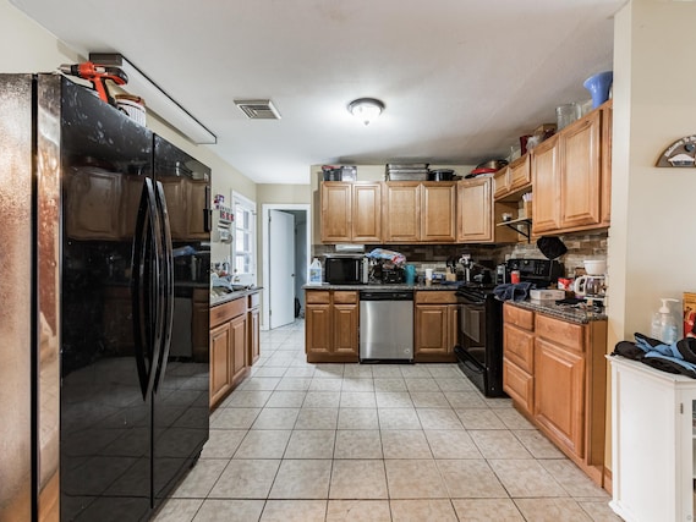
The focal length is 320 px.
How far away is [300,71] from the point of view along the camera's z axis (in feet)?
7.07

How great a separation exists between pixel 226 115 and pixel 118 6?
1239 mm

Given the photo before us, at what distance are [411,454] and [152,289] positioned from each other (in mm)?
1720

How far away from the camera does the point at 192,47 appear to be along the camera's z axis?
6.29 feet

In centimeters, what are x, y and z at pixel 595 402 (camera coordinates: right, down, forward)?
(132, 76, 168)

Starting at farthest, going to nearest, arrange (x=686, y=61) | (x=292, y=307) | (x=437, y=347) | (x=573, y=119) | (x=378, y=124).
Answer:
(x=292, y=307)
(x=437, y=347)
(x=378, y=124)
(x=573, y=119)
(x=686, y=61)

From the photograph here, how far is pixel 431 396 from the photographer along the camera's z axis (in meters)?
2.80

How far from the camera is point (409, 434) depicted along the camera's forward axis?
2.20 metres

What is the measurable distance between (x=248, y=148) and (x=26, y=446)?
10.7ft

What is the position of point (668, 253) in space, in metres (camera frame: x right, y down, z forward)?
(1.56, -0.04, 1.51)

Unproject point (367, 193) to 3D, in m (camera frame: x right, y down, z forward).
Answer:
(0.25, -0.82, 3.95)

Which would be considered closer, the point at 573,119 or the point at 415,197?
the point at 573,119

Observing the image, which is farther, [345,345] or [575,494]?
[345,345]

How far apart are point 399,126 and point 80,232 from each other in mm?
2631

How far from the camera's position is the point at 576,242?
101 inches

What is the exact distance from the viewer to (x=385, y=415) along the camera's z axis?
2483mm

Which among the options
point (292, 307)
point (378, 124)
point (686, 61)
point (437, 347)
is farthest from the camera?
point (292, 307)

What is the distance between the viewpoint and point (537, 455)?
1.95 m

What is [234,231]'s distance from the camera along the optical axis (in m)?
4.47

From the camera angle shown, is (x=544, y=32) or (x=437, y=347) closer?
(x=544, y=32)

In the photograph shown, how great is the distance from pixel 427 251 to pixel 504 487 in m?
2.92

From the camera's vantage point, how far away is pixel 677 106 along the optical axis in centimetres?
151

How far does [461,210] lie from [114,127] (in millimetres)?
3452
